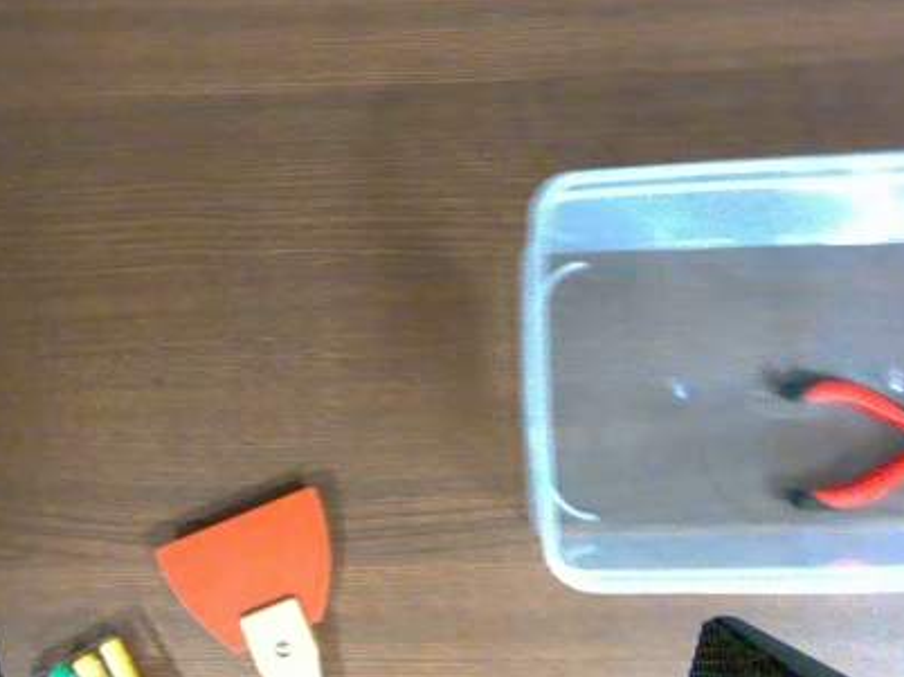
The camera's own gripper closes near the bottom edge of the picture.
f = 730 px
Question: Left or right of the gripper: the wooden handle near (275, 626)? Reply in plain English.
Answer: To reach the wooden handle near (275, 626), the hand has to go left.

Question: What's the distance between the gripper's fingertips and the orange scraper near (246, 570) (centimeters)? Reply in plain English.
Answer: Right now, the orange scraper near (246, 570) is 32.5 cm from the gripper tips.

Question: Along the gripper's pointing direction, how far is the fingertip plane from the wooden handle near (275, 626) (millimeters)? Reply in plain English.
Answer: For the fingertips to be even with the wooden handle near (275, 626), the arm must advance 237 mm.

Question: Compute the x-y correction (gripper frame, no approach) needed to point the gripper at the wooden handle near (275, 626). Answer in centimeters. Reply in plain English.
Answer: To line the gripper up with the wooden handle near (275, 626) in its own frame, it should move 4.2 cm left and 21.7 cm down.

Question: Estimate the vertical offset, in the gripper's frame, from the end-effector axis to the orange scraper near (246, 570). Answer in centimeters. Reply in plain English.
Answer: The up/down move of the end effector in its own frame that lines it up with the orange scraper near (246, 570) is 19.2 cm down.

